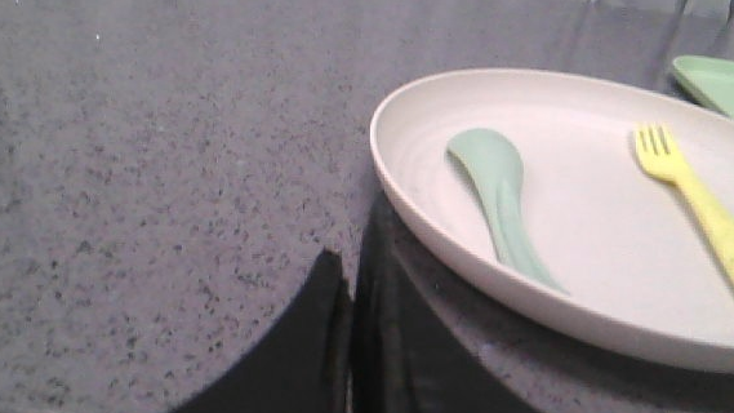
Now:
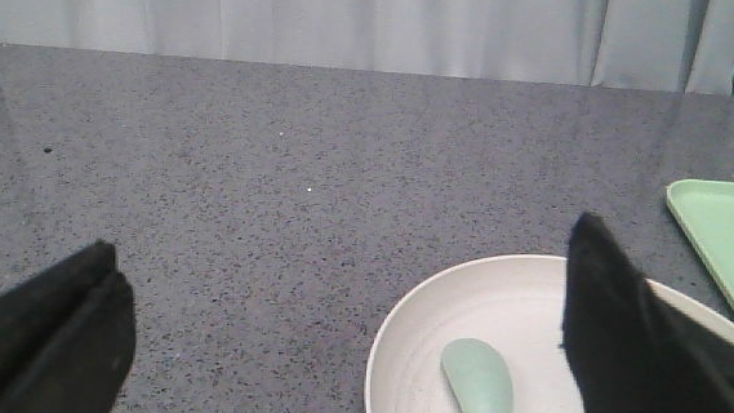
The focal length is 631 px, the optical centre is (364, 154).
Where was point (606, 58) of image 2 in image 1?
out of view
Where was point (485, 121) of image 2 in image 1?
[485, 14]
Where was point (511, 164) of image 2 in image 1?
[513, 41]
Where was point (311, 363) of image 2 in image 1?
[306, 146]
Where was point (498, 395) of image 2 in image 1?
[510, 166]
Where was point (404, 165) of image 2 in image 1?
[403, 33]
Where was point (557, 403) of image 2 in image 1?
[570, 190]
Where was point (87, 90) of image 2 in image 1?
out of view
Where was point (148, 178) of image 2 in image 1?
[132, 15]
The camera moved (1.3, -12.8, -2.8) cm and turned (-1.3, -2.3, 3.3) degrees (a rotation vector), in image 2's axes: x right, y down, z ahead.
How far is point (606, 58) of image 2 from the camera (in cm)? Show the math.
Same point in image 1: out of view, so can't triangulate
Depth ~ 73.9 cm
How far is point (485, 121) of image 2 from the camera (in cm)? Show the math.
Same point in image 1: (485, 14)
Lens distortion: small
Corrected for the turn = (485, 14) rotated by (1.3, 2.3, -3.3) degrees = (503, -10)
Shift in y = -10 - 121 = -131 px
Pixels from centre = -10 - 154 = -164 px
Depth = (focal length * move down - pixels from centre * move ahead) / shift = (631 * (-12.8) - (-164) * (-2.8)) / (-131) = (-8076.8 - 459.2) / (-131) = -8536 / (-131) = 65.2 cm
